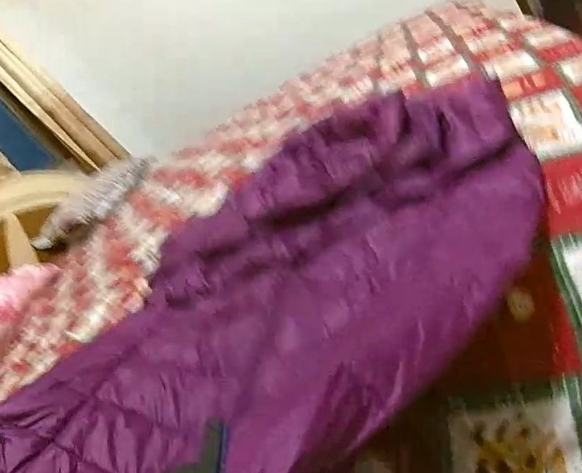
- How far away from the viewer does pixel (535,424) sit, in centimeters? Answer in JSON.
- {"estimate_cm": 17.8}
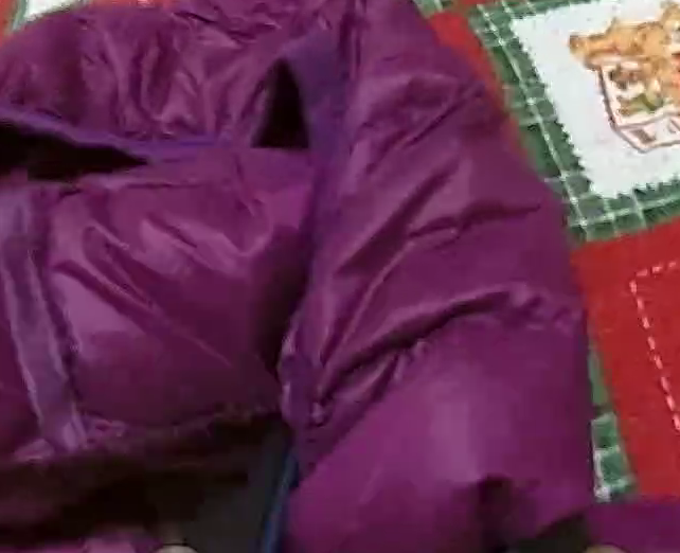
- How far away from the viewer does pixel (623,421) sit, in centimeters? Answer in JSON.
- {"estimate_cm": 11.9}
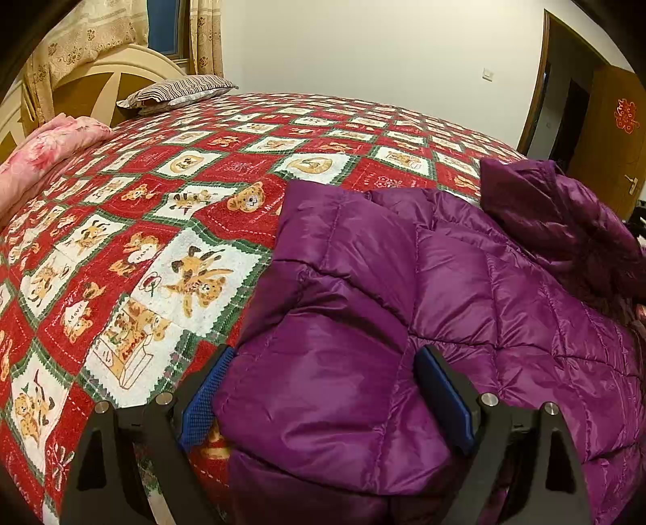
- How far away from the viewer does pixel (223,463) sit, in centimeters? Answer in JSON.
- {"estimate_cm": 7.7}
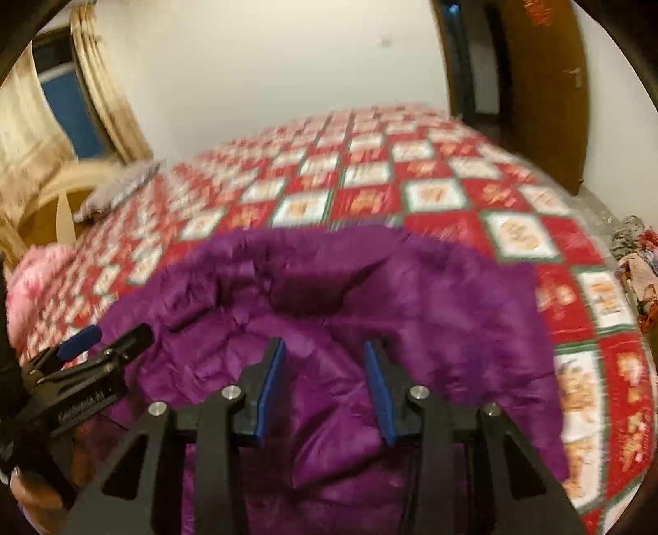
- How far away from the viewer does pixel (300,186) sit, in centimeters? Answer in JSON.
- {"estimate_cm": 42.7}
